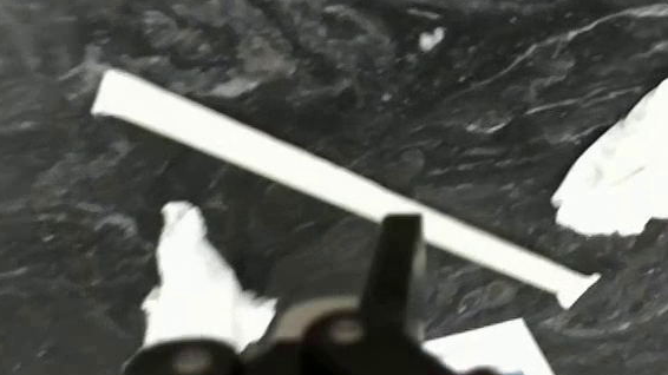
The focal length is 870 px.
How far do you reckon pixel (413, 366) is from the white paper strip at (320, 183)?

approximately 0.302 metres

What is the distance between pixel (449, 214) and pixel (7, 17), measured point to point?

approximately 0.204 metres

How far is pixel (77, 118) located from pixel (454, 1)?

approximately 0.170 metres

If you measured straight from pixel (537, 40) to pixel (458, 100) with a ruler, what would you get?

approximately 0.045 metres

